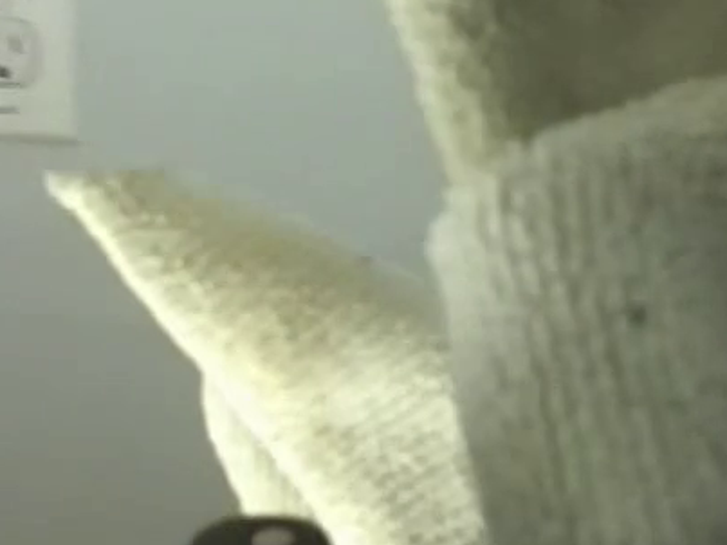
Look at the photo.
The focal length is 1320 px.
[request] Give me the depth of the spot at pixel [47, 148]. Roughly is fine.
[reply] About 24 in.
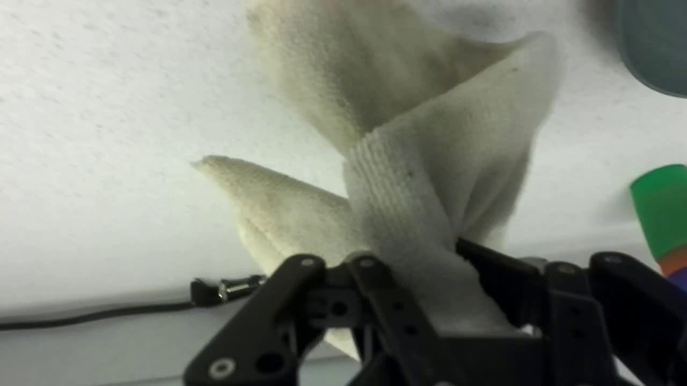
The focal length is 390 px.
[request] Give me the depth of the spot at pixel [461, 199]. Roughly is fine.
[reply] About 6 in.
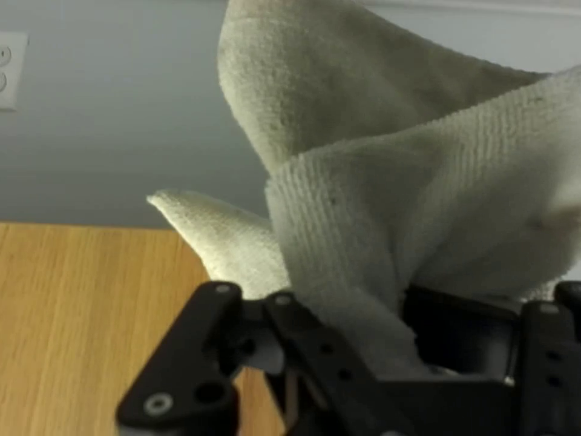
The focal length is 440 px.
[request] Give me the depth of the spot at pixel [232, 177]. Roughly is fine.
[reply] About 23 in.
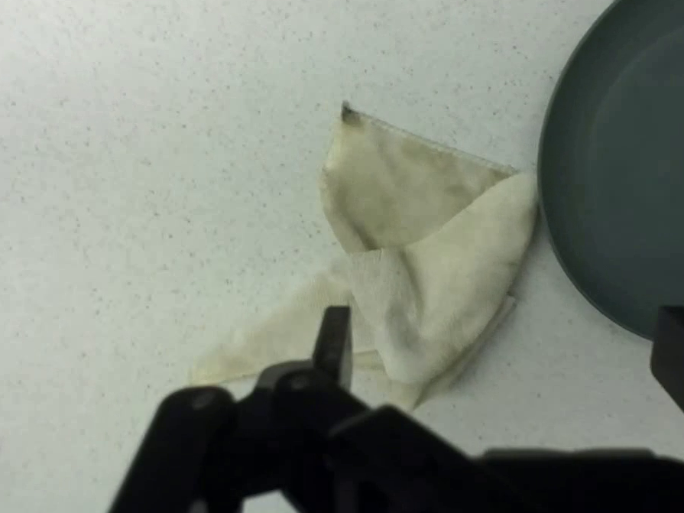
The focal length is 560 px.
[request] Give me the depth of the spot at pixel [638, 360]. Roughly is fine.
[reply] About 15 in.
